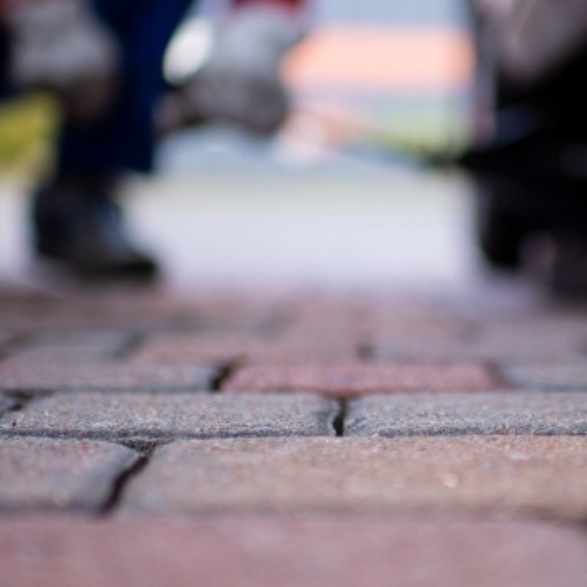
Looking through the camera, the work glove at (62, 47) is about 1.47 m away.
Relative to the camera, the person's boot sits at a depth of 1.64 m.
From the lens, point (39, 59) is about 1.47 m away.
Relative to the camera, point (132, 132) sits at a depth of 1.64 m.
